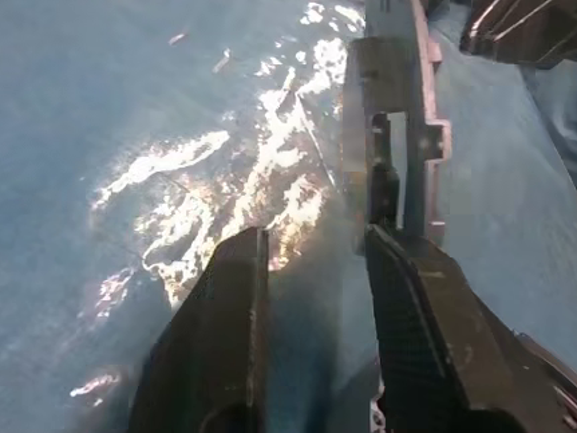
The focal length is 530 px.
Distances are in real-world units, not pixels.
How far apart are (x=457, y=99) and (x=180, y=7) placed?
0.23m

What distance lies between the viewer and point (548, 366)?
0.16 meters

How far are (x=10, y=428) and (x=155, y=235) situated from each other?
0.07 m

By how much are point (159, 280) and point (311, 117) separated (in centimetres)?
14.5

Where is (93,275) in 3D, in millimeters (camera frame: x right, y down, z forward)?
(-52, 16, 139)

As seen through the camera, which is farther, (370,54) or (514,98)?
(514,98)

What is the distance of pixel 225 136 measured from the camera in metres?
0.22

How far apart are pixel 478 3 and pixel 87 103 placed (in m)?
0.13

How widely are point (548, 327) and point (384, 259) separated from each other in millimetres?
188

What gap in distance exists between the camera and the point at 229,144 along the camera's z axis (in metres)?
0.21

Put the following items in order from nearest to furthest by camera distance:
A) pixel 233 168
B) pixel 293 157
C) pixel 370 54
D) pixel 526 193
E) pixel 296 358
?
pixel 370 54
pixel 296 358
pixel 233 168
pixel 293 157
pixel 526 193

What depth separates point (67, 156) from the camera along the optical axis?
0.536ft

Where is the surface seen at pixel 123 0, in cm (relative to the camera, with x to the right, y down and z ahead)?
(-8.2, -10.8, 25.4)

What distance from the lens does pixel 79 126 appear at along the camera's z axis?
0.18 metres

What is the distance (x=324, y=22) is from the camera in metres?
0.38

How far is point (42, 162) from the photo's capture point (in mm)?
156

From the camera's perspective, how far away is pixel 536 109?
20.12 inches

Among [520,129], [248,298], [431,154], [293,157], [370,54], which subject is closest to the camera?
[248,298]

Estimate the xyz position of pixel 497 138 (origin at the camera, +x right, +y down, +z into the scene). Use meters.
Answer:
(0.156, -0.058, 0.399)

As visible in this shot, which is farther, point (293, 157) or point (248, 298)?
point (293, 157)

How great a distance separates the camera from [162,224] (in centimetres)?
16.4

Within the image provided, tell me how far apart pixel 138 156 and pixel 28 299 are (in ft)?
0.23

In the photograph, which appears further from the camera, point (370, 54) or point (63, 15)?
point (63, 15)
